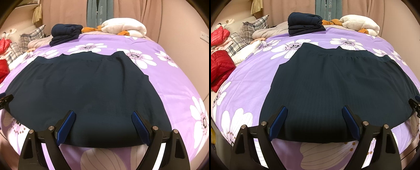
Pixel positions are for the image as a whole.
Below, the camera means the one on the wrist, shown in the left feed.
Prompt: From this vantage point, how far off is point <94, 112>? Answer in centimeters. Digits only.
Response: 11.3

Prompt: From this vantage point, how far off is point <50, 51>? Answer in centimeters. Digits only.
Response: 45.1

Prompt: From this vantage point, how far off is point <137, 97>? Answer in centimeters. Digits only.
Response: 12.9

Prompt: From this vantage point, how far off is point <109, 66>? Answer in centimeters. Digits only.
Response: 20.7

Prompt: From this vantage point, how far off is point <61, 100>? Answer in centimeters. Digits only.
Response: 12.6

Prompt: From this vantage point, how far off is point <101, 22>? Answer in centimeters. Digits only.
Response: 99.2

